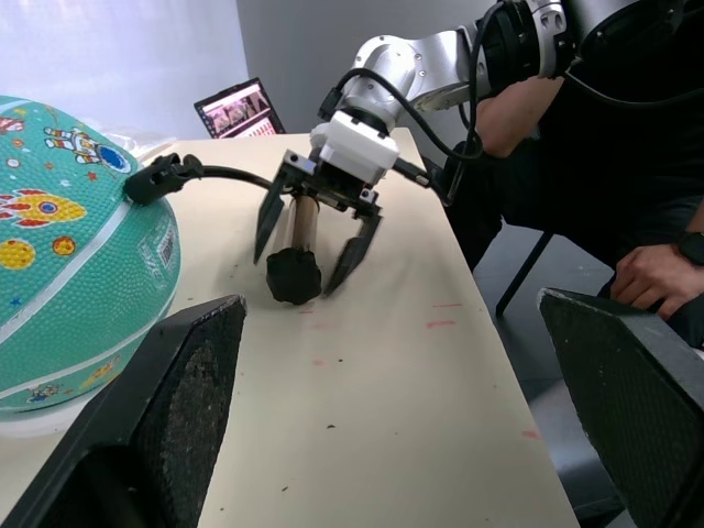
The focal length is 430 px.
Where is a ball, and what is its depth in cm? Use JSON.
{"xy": [91, 259], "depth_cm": 19.7}
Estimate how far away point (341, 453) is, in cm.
22.1
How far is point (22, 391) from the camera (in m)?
0.201
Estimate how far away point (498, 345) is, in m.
0.283
